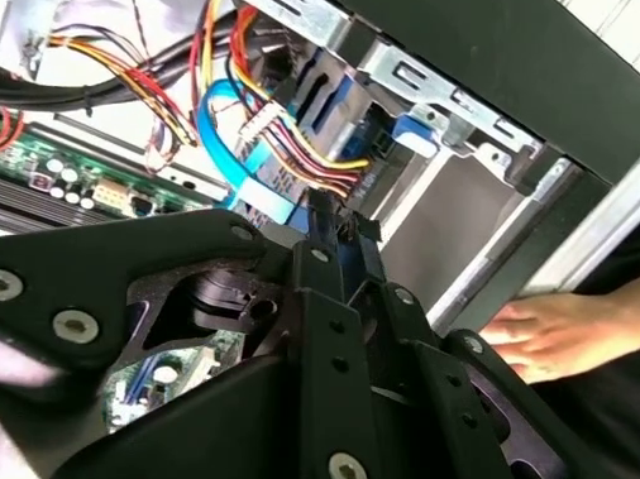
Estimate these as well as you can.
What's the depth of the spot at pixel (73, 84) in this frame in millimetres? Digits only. 301
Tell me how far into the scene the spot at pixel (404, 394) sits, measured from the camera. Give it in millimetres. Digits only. 96
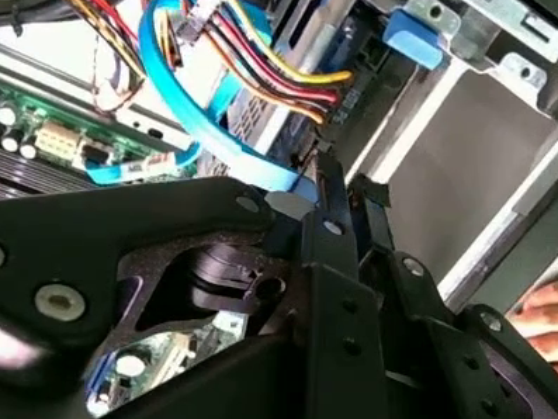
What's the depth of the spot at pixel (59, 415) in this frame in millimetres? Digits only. 68
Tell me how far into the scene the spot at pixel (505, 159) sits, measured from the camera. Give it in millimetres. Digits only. 208
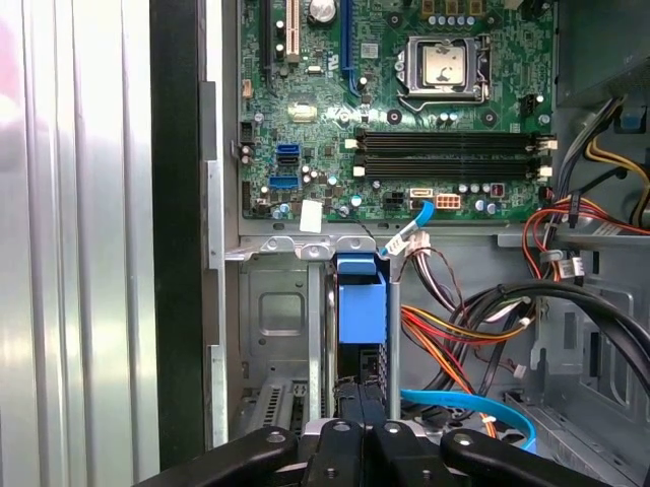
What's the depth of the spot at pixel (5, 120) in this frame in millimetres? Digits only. 326
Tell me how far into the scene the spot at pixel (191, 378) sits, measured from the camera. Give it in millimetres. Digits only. 161
